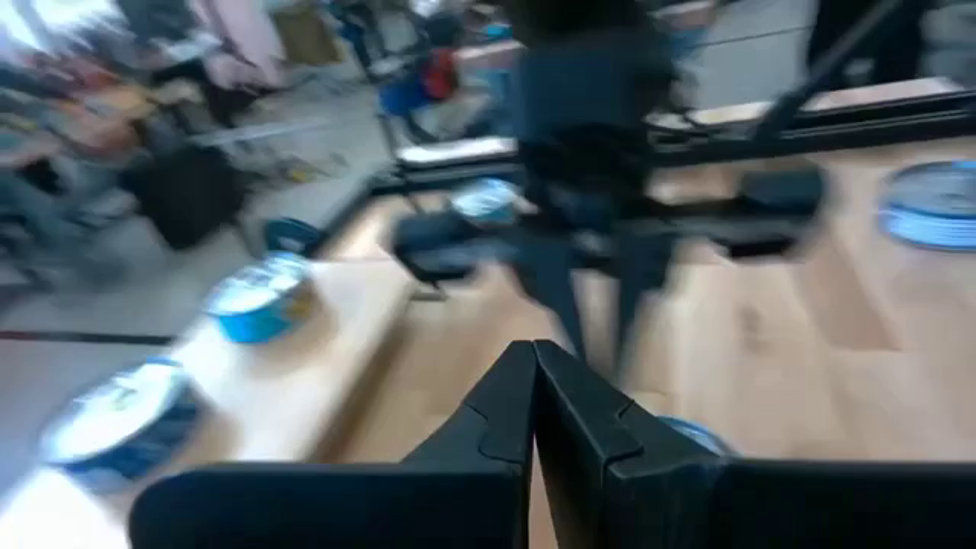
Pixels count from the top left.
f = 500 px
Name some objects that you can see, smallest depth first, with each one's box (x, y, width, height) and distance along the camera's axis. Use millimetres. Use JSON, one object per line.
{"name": "blue tin can", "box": [40, 360, 163, 133], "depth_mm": 299}
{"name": "wooden board", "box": [329, 139, 647, 323], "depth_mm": 313}
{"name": "wooden board", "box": [0, 261, 415, 288], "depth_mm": 338}
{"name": "blue tin can", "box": [878, 162, 98, 90], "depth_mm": 368}
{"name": "blue tin can", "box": [207, 253, 109, 90], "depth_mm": 387}

